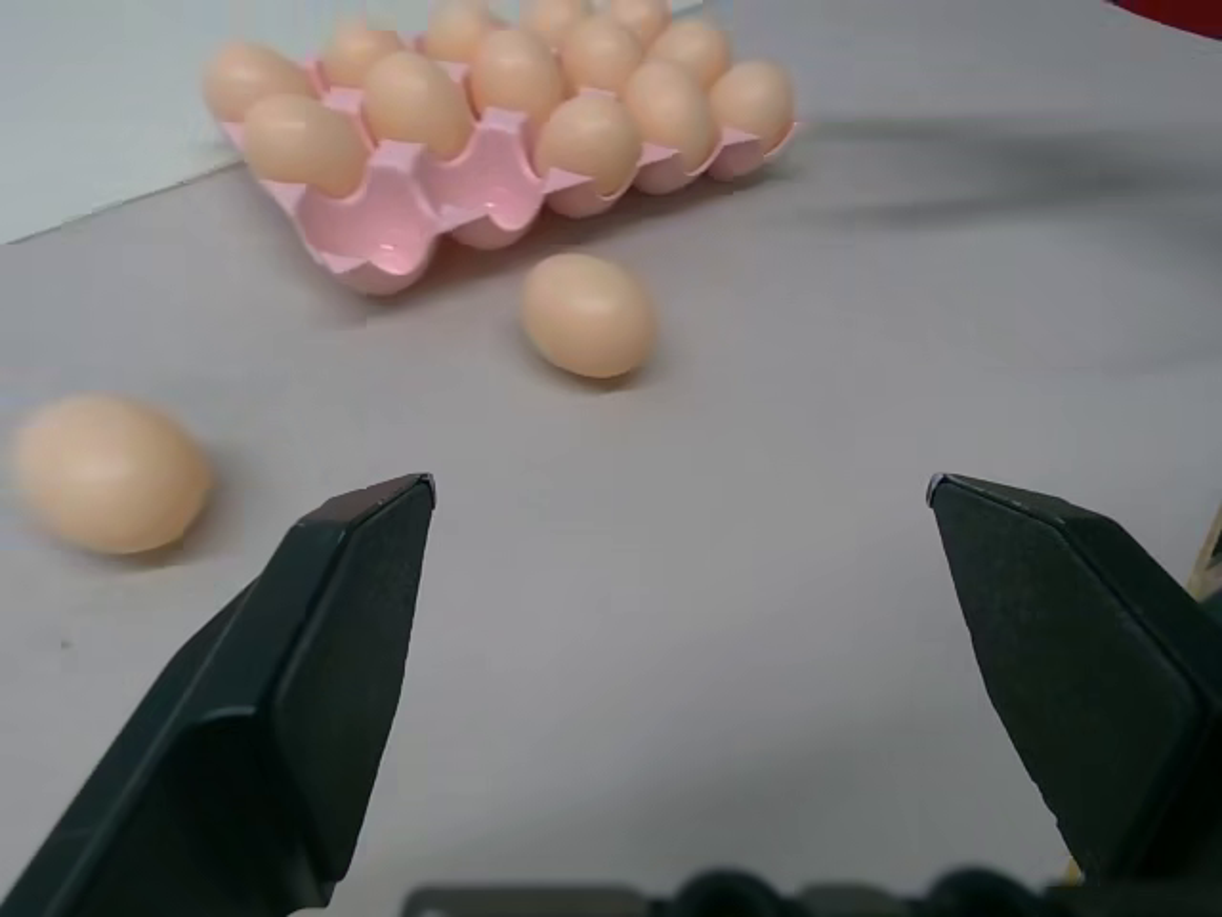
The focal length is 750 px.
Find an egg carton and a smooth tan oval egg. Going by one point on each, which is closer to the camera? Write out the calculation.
Egg carton: pixel (375, 237), depth ≈ 27.4 cm
Smooth tan oval egg: pixel (111, 476), depth ≈ 18.7 cm
Comparison: 18.7 < 27.4
Closer to the camera: smooth tan oval egg
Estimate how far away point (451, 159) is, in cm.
29.1
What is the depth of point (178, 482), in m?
0.192
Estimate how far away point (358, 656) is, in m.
0.073
